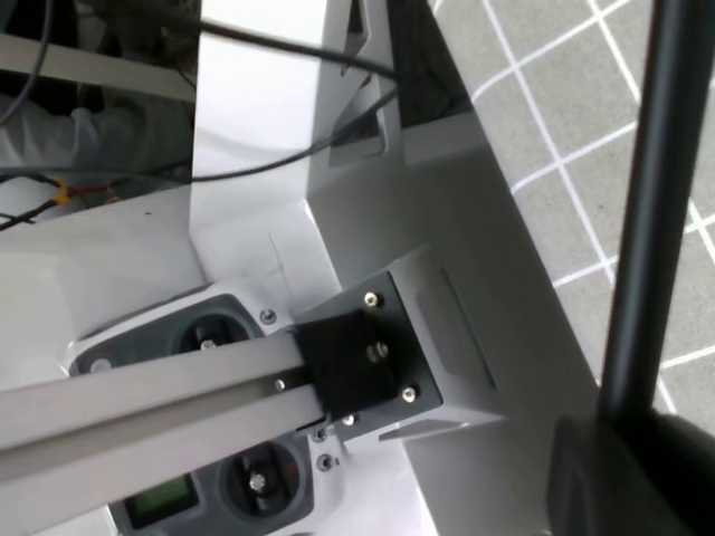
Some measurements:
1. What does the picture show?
A close-up of white and grey equipment with a pale bar bolted to a black bracket, dark cables, a blurry black rod, and grey tiles with white lines.
2. 20cm — is the spot at (186, 348) closer than that to the camera? Return a boolean.
False
3. What distance separates the spot at (475, 333) from the camera? Measure in cm.
54.1cm
4. i need the depth for the spot at (222, 59)
Measure in cm.
45.7cm
5. What distance is the metal rail located at (146, 391) from the camera at? Measure in cm.
23.3cm
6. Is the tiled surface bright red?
No, it's grey.
